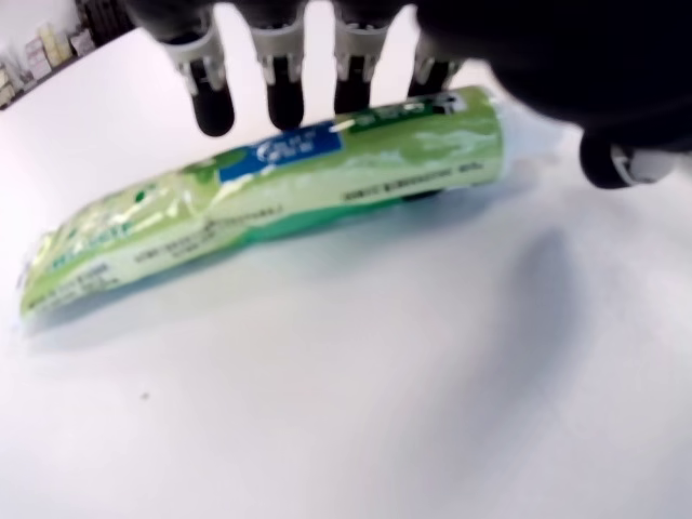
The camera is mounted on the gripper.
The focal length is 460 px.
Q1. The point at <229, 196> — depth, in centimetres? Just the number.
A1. 13.7

